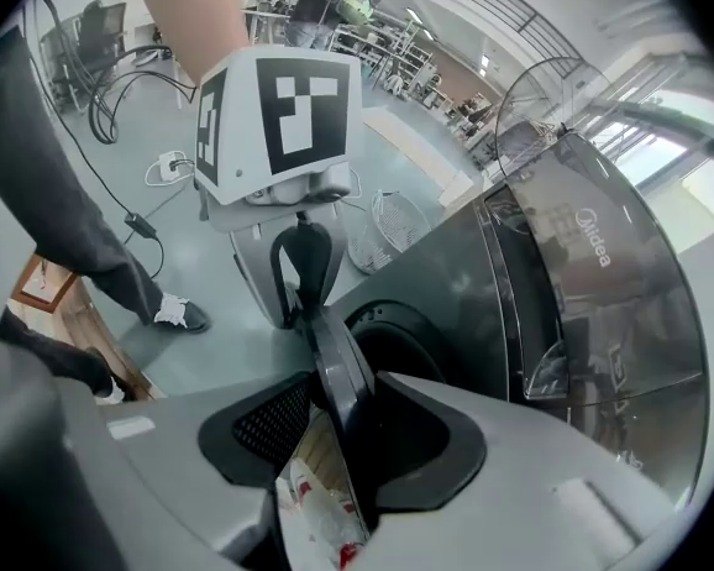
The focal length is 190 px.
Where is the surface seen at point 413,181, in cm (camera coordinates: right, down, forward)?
(51.0, -92.8, 151.0)

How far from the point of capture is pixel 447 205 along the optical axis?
1585 millimetres

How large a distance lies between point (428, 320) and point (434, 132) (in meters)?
3.689

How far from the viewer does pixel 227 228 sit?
0.305 feet

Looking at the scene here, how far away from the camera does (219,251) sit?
2.119 ft

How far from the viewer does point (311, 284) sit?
0.176 m

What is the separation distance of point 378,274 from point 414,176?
1.630 meters

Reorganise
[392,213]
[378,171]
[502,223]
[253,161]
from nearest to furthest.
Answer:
[253,161], [502,223], [392,213], [378,171]

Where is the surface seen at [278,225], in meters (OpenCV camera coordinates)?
(-0.053, -0.041, 0.118)

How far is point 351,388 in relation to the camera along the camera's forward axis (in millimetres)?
96

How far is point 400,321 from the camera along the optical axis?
0.267m

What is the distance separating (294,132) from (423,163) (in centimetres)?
223.3

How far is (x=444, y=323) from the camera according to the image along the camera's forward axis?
0.190m

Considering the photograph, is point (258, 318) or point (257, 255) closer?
point (257, 255)

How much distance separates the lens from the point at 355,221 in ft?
3.411

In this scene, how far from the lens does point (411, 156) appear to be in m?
1.708

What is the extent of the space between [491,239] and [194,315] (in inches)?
31.39

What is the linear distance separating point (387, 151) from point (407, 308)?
1.802m

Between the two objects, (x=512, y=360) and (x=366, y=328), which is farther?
(x=366, y=328)

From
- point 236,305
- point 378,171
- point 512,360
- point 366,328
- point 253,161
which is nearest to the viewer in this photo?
point 253,161

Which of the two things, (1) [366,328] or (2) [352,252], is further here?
(2) [352,252]

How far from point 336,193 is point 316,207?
0.027m

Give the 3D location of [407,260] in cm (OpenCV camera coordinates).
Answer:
(7.9, -4.0, 28.7)
